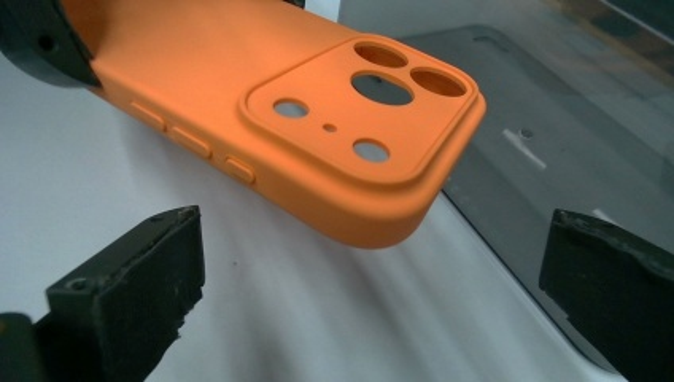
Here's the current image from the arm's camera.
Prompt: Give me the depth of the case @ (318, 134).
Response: Depth: 7 cm.

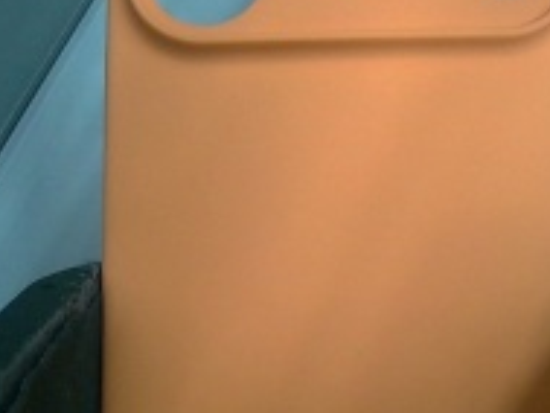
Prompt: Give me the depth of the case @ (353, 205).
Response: Depth: 8 cm.

